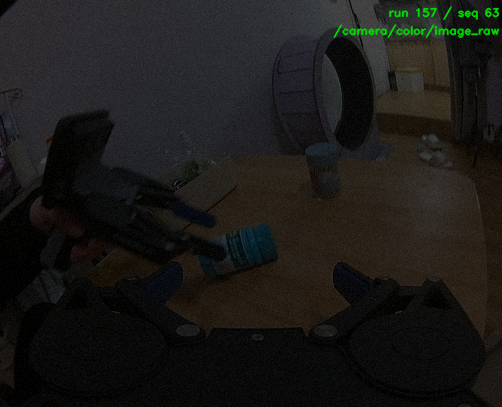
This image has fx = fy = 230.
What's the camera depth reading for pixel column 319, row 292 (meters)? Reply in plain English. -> Roughly 0.230 m from the viewpoint.
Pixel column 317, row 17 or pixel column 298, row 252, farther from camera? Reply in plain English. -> Pixel column 317, row 17 is further away.
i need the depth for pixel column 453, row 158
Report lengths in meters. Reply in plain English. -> About 1.165 m.
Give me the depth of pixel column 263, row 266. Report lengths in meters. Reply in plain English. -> Somewhere near 0.284 m.
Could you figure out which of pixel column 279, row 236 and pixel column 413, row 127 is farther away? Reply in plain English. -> pixel column 413, row 127
